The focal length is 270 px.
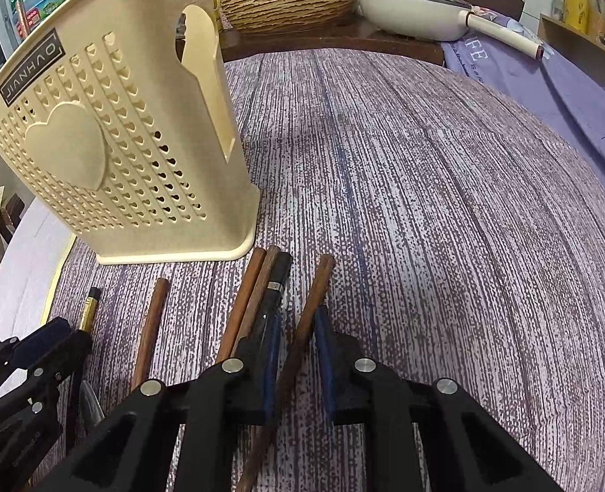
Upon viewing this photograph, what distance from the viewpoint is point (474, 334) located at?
0.113 meters

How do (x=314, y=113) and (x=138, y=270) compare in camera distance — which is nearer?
(x=138, y=270)

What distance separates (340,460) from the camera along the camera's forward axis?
9.0cm

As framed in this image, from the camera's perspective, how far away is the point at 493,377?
9.8cm

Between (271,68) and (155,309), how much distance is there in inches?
14.40

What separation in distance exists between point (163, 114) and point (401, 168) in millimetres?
163

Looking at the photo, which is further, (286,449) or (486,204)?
(486,204)

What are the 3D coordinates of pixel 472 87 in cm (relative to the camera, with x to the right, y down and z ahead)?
(23.8, -21.9, 27.4)

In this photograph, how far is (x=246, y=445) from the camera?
96mm

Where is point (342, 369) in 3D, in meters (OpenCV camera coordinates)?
(0.012, 0.037, 0.075)

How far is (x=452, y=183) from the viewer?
0.173m

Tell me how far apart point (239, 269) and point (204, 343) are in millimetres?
47

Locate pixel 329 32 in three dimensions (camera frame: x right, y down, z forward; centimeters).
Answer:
(6.7, -50.1, 48.8)

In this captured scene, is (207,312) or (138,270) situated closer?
(207,312)

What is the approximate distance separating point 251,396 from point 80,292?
179mm

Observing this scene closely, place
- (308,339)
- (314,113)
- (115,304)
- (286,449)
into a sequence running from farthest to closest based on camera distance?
1. (314,113)
2. (115,304)
3. (308,339)
4. (286,449)

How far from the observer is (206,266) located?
15.6 centimetres

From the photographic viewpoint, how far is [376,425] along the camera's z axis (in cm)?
5.1

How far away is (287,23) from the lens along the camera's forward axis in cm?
48.2

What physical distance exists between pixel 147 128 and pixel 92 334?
0.468 feet

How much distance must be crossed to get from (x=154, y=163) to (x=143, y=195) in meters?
0.024

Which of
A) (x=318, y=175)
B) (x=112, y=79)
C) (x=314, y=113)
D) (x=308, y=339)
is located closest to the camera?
(x=112, y=79)

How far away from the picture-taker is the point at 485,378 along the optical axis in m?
0.099
